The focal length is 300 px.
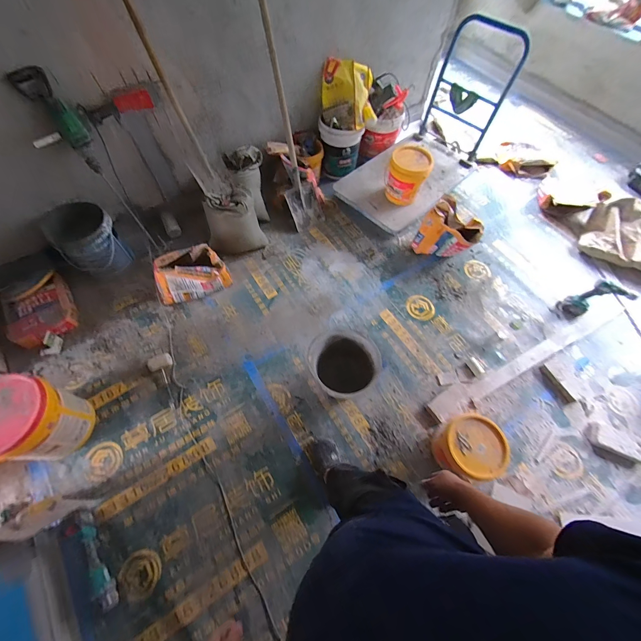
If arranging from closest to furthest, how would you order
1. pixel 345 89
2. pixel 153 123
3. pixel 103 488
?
pixel 103 488
pixel 153 123
pixel 345 89

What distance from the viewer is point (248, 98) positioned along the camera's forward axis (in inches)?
64.63

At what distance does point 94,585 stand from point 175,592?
0.936 feet

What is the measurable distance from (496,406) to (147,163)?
231.1cm

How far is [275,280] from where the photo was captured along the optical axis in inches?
71.23

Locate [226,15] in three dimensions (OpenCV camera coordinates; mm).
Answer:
(-426, -1387, 1349)

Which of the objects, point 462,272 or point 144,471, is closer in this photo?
point 144,471

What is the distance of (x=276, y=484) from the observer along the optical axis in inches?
51.34

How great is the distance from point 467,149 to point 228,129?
1.603 metres

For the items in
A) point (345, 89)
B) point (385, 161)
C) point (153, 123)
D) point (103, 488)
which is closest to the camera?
point (103, 488)

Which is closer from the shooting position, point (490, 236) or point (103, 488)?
point (103, 488)

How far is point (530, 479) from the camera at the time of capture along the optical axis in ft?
4.437

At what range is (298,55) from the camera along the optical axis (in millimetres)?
1652

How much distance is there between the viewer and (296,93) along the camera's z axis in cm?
181.6

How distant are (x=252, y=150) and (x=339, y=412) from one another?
63.77 inches

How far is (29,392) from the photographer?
43.93 inches

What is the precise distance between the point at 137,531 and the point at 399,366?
54.03 inches

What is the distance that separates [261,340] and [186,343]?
0.410m

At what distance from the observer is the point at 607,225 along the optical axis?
1981mm

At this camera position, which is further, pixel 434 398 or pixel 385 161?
pixel 385 161

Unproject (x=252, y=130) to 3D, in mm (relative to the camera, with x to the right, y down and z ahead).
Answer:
(-404, -1127, 1764)

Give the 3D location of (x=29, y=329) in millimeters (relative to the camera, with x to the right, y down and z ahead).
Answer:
(-1526, 51, 1540)

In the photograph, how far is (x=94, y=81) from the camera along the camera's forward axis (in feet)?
4.290
